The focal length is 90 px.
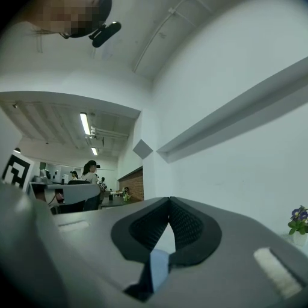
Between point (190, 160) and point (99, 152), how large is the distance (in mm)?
5798

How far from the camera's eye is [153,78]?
1.584 m

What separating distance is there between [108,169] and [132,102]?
5481mm

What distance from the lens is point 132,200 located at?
185.0cm

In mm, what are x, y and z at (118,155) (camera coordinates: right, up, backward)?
(-2375, -143, -5954)

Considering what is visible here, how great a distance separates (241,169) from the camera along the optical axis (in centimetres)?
37.9

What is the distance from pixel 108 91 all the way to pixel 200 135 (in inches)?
54.16

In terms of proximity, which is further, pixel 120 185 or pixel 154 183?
pixel 120 185

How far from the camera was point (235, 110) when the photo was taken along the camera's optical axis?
389mm

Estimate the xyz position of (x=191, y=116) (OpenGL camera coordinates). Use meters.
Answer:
(0.271, 0.275, -0.598)

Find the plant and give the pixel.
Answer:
[301,224]

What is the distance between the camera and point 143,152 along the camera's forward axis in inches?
47.74

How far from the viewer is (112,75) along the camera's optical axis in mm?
1221

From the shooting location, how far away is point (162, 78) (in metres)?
1.190

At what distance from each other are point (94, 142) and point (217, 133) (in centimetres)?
476.9

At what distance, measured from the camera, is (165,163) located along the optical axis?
105.4 centimetres

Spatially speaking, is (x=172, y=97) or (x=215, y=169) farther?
(x=172, y=97)

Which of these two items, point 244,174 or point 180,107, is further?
point 180,107
